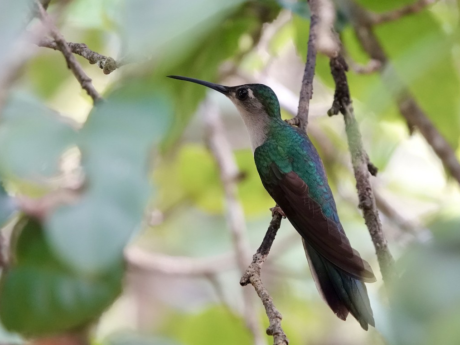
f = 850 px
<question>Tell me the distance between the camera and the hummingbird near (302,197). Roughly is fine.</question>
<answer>313mm.</answer>
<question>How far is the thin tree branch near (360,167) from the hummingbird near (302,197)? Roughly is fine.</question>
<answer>29mm.</answer>
